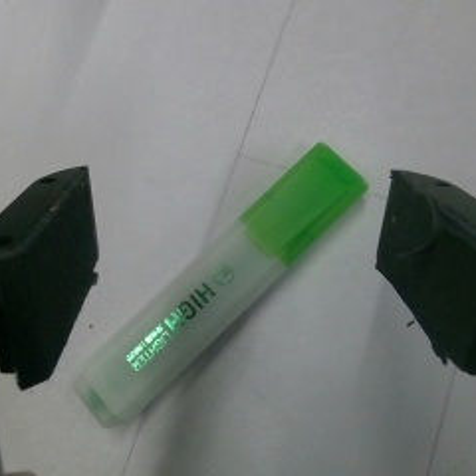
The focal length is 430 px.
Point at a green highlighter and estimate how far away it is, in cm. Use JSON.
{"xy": [161, 340], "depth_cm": 14.4}
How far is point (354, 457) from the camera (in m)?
0.14
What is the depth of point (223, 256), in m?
0.15
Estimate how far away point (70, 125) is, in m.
0.18
